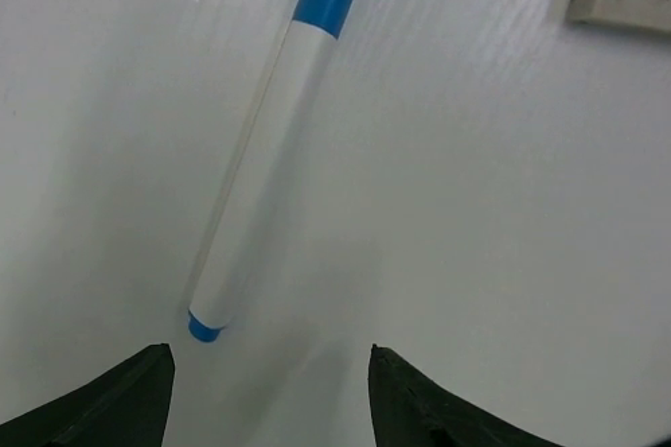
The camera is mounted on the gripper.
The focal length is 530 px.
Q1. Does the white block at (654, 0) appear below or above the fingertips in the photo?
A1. Above.

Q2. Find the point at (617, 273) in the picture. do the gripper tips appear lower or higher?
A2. Lower.

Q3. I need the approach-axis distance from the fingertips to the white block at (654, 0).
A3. 6.0 cm.

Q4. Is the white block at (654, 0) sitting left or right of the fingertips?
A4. Right.

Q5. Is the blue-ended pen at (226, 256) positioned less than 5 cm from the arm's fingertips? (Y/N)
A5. Y.

